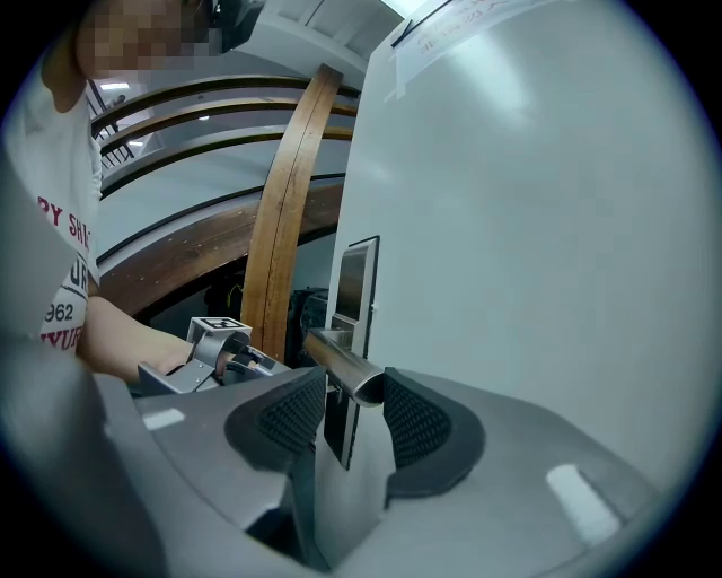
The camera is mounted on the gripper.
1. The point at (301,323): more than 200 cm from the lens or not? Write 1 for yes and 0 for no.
0
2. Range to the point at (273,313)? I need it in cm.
Approx. 52.9 cm.
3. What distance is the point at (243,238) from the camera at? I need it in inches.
Approx. 23.1 in.
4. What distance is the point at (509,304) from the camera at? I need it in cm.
Approx. 9.0 cm.
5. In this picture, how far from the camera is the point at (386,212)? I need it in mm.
Approx. 207 mm.
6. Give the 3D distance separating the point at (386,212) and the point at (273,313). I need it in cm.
Approx. 49.2 cm.
